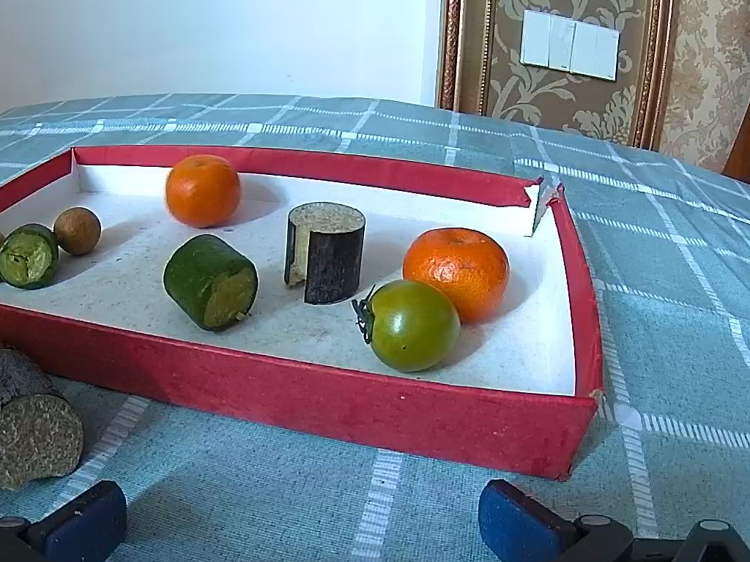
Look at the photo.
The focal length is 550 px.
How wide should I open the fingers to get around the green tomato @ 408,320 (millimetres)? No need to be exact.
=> 33 mm.
